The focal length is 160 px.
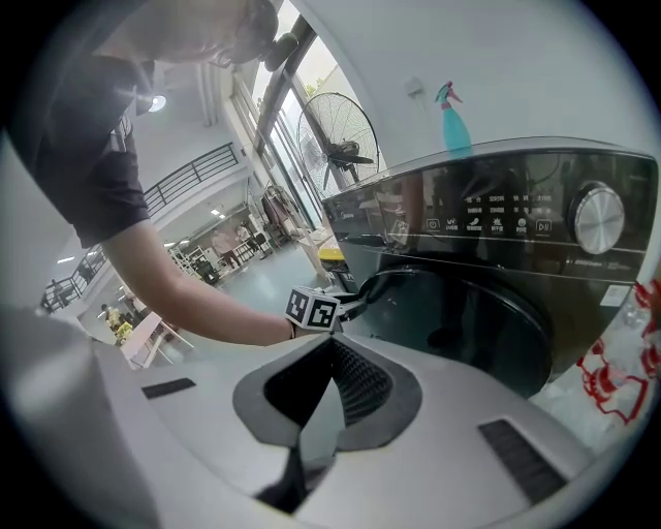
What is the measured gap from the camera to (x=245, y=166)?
4.062m

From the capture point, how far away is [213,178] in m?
3.635

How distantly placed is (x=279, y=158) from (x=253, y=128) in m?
1.231

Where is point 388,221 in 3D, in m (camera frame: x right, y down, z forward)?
(0.093, -0.063, 0.258)

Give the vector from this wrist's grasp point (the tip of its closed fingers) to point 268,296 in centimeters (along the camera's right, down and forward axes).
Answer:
(-94.8, 48.7, 198.6)

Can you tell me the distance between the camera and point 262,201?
3.378 m

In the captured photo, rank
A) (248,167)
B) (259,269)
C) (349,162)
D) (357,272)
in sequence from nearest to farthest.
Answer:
(357,272)
(349,162)
(259,269)
(248,167)

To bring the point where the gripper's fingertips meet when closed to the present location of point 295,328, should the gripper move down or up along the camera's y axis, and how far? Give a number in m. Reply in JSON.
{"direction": "down", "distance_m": 0.082}

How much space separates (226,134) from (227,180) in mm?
1512

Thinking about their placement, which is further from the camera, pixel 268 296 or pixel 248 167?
pixel 248 167

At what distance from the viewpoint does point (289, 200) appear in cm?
317.4

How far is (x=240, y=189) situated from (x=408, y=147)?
5.353 metres

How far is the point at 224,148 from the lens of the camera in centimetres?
362.7

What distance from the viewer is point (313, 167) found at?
217.3cm

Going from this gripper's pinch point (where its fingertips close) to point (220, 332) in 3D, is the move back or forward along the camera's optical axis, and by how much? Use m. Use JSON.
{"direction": "forward", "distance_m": 0.091}

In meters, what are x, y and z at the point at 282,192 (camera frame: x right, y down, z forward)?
(-1.128, -1.404, 3.117)

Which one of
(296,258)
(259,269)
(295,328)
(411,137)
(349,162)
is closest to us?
(295,328)

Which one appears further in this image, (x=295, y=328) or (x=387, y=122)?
(x=387, y=122)

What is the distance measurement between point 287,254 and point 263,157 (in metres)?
2.607

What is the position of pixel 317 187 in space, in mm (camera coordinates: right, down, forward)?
(-283, -1143, 2393)

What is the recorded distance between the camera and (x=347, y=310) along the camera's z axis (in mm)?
342

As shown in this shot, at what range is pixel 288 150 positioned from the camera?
2.378 meters

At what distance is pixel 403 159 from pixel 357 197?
2.920ft

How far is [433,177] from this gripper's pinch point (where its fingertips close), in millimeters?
209

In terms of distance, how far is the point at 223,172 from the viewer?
3.757 metres

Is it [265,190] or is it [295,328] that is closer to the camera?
[295,328]

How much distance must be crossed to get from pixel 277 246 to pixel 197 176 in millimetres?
3301
